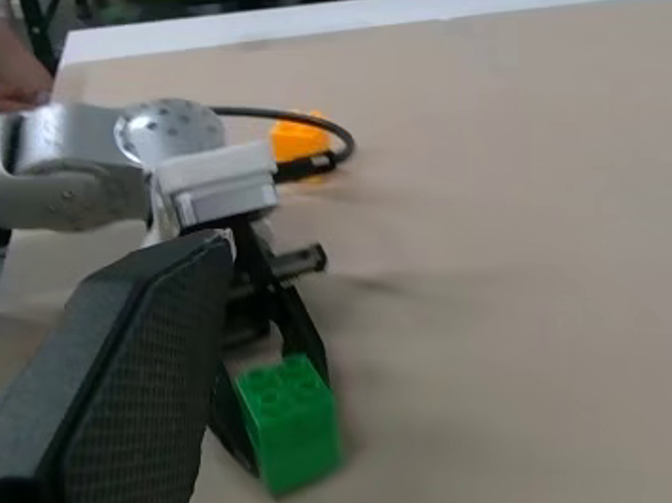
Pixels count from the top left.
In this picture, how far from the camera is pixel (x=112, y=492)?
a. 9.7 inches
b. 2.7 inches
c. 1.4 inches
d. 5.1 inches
b
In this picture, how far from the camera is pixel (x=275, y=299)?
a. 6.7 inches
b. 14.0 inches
b
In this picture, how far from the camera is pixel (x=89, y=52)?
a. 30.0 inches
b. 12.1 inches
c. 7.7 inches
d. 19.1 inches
a
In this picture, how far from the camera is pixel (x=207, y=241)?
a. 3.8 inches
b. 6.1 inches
a
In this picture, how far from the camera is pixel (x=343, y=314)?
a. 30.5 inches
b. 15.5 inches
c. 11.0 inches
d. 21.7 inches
b
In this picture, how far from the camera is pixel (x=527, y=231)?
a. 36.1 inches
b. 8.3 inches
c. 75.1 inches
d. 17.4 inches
d
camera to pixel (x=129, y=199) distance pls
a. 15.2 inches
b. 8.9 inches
a
